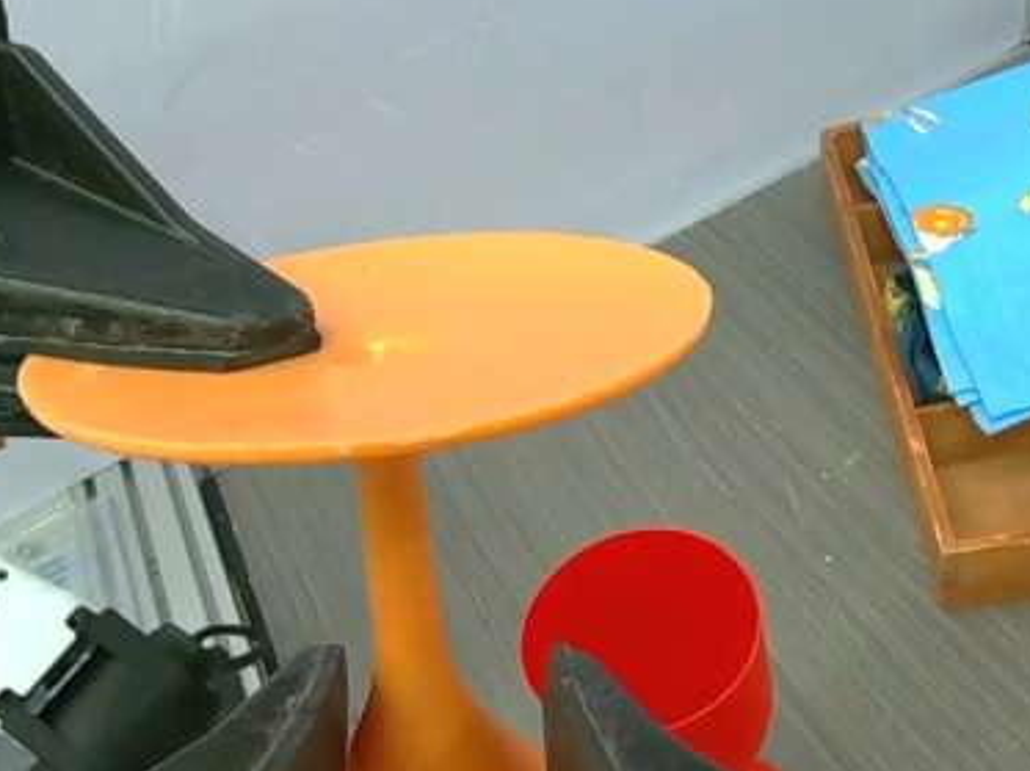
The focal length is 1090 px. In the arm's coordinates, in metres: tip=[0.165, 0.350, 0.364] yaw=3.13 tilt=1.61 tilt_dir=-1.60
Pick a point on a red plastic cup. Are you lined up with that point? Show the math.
Red plastic cup: pixel (658, 601)
Going straight down, the gripper lands at: (441, 672)
Gap right in the image ≈ 0.018 m
Gap up in the image ≈ 0.169 m
Image right, in the arm's axes = (cos(yaw), sin(yaw)) = (cos(3.13), sin(3.13)) = (-1.000, 0.012)
Image up, in the arm's axes = (-sin(yaw), cos(yaw)) = (-0.012, -1.000)
Move = gap right × image right + gap up × image up = 0.018 × (-1.000, 0.012) + 0.169 × (-0.012, -1.000) = (-0.020, -0.169) m
New position = tip + move = (0.165, 0.350) + (-0.020, -0.169) = (0.145, 0.181) m
Distance to move = √((-0.020)² + (-0.169)²) = 0.170 m
Lined up (within 0.02 m)? 0.170 ≥ 0.02, so no
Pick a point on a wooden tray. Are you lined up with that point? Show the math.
Wooden tray: pixel (998, 543)
Going straight down, the gripper lands at: (441, 672)
Gap right in the image ≈ 0.162 m
Gap up in the image ≈ 0.231 m
Image right, in the arm's axes = (cos(yaw), sin(yaw)) = (cos(3.13), sin(3.13)) = (-1.000, 0.012)
Image up, in the arm's axes = (-sin(yaw), cos(yaw)) = (-0.012, -1.000)
Move = gap right × image right + gap up × image up = 0.162 × (-1.000, 0.012) + 0.231 × (-0.012, -1.000) = (-0.165, -0.229) m
New position = tip + move = (0.165, 0.350) + (-0.165, -0.229) = (0.000, 0.121) m
Distance to move = √((-0.165)² + (-0.229)²) = 0.282 m
Lined up (within 0.02 m)? 0.282 ≥ 0.02, so no
